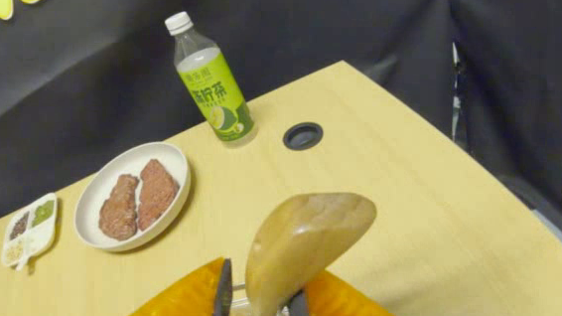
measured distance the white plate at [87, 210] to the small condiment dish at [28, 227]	6.8 in
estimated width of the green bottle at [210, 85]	2.4 in
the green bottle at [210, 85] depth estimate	15.1 in
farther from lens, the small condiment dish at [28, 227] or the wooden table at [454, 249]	the small condiment dish
